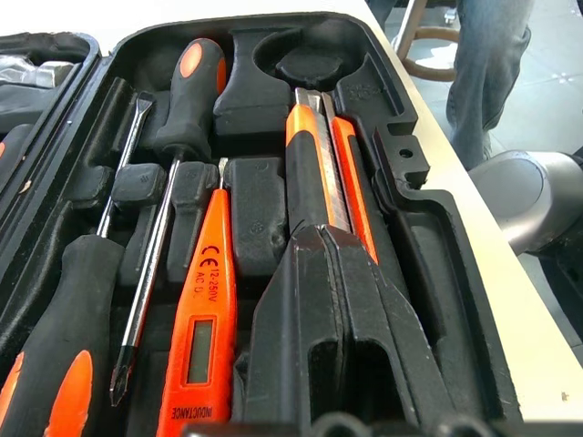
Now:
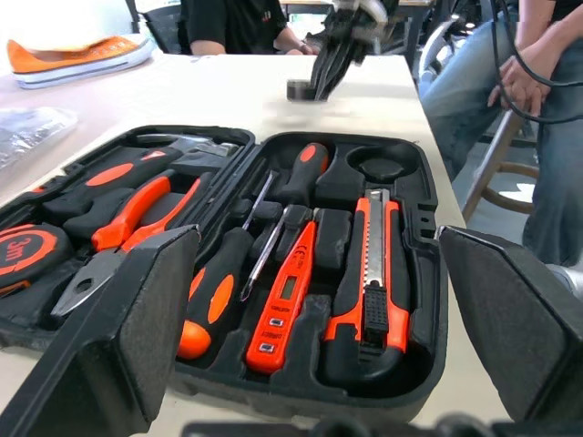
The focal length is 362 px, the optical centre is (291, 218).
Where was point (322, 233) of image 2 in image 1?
[241, 212]
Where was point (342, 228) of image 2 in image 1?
[273, 196]
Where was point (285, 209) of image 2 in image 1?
[170, 174]
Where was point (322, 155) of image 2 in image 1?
[215, 58]
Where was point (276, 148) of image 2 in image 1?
[140, 57]
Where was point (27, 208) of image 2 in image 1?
out of view
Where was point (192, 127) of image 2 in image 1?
out of view
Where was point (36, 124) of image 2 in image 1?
out of view
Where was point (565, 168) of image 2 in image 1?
[488, 25]
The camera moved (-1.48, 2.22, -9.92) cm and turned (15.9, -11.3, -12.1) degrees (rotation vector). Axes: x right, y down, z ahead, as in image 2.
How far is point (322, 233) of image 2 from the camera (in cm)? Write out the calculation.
Same point in image 1: (241, 212)
Lens distortion: small
Corrected for the turn = (241, 212) rotated by (-15.9, 11.3, 12.1) degrees = (304, 311)
Shift in y = 311 − 233 = 78 px
Pixels from centre = 311 − 218 = 93 px
Depth = (focal length × move down − pixels from centre × move ahead) / shift = (362 × 2.22 − 93 × (-9.92)) / 78 = (803.64 − (-922.56)) / 78 = 1726.2 / 78 = 22.1 cm
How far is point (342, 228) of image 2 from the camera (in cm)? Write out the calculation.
Same point in image 1: (273, 196)
Lens distortion: small
Corrected for the turn = (273, 196) rotated by (-15.9, 11.3, 12.1) degrees = (339, 302)
Shift in y = 302 − 228 = 74 px
Pixels from centre = 302 − 218 = 84 px
Depth = (focal length × move down − pixels from centre × move ahead) / shift = (362 × 2.22 − 84 × (-9.92)) / 74 = (803.64 − (-833.28)) / 74 = 1636.92 / 74 = 22.1 cm
